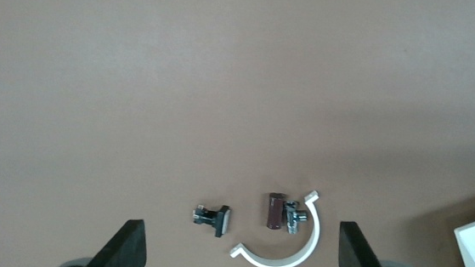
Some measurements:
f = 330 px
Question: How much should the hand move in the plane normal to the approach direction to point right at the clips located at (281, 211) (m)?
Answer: 0.044 metres right / 0.150 metres down

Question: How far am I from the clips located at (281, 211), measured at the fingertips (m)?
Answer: 0.450 metres

